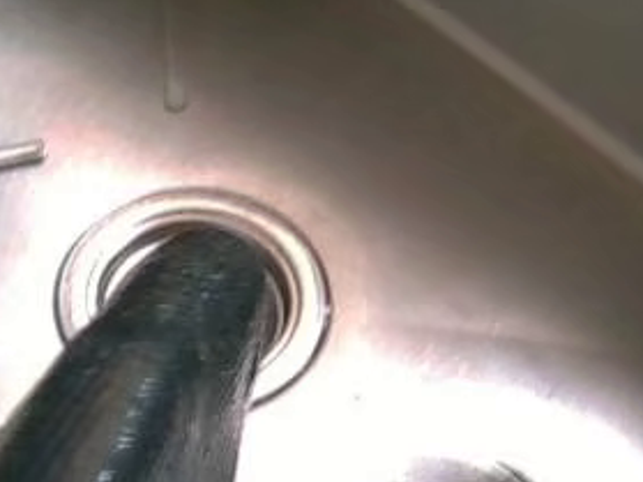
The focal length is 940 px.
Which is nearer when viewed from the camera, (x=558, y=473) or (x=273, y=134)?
(x=558, y=473)

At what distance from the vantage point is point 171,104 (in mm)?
436

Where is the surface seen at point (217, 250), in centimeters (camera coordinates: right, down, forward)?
(-1.0, 0.1, 9.4)

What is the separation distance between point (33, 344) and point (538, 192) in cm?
23.3

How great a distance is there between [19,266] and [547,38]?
0.262m

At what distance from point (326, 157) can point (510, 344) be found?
0.122 metres

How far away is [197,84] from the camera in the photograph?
44.7 centimetres

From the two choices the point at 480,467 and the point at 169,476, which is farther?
the point at 480,467

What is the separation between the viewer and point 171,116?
1.424 ft

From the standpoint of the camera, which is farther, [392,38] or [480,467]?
[392,38]

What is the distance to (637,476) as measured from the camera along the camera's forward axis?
36.0 centimetres

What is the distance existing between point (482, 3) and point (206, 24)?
0.138 m

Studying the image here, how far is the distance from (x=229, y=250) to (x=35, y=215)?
1.045 ft

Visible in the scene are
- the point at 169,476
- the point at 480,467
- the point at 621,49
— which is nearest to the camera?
the point at 169,476

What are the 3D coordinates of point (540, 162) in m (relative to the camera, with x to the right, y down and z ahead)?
(0.107, -0.038, 0.446)

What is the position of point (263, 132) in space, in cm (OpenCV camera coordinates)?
(-2.6, -5.0, 43.7)

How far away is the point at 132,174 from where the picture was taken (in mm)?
413

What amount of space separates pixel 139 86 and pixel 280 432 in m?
0.181

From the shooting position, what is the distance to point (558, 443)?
36.5cm

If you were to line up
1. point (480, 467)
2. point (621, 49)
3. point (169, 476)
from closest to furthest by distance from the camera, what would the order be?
point (169, 476) < point (480, 467) < point (621, 49)

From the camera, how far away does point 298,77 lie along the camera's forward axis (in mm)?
458

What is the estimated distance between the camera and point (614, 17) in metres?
0.412

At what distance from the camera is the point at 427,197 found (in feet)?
1.402
